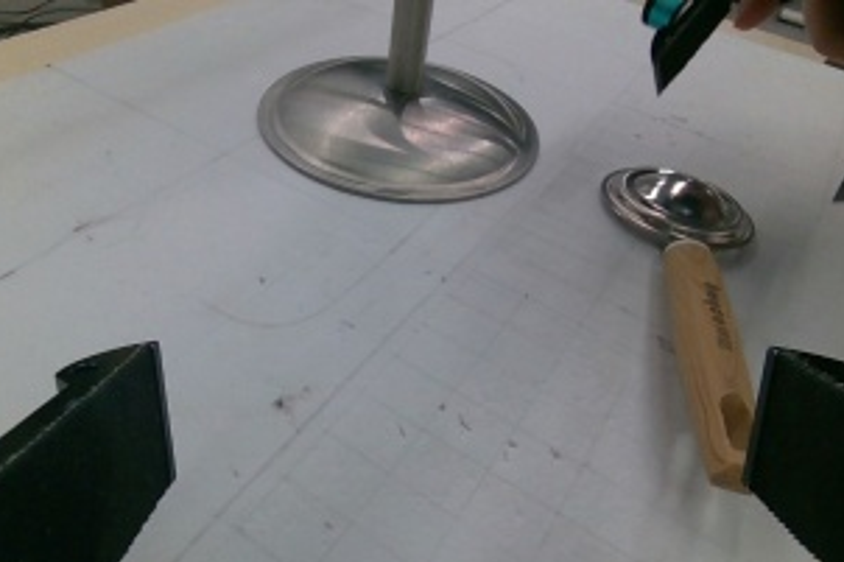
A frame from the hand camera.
### Can the hand, opened 4 cm, get around the wooden handle? Reply YES or NO.
YES.

### camera to the wooden handle distance pls
19.0 cm.

